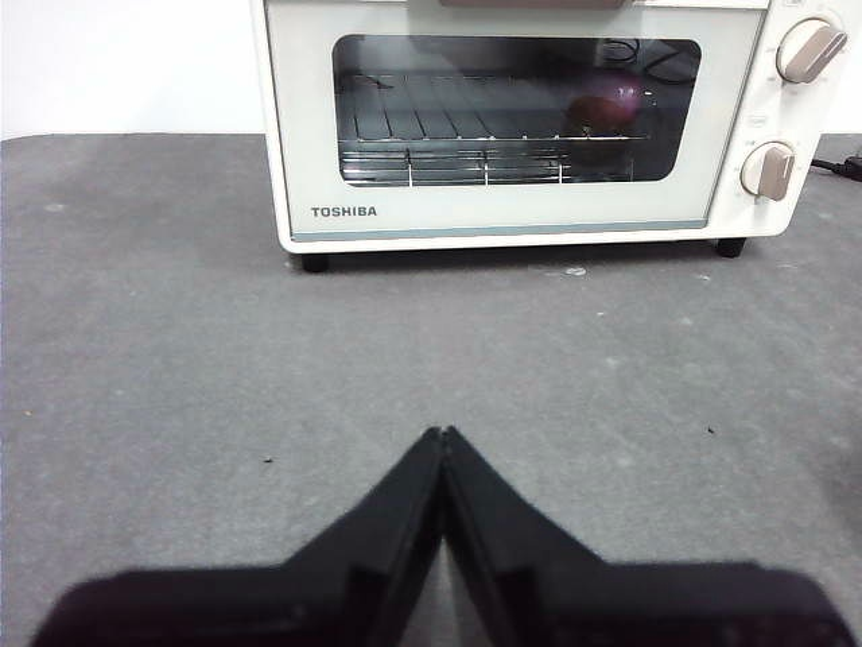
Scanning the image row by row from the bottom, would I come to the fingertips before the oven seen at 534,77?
yes

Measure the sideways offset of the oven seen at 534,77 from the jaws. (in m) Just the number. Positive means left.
-0.054

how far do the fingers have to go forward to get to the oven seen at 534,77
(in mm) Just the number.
289

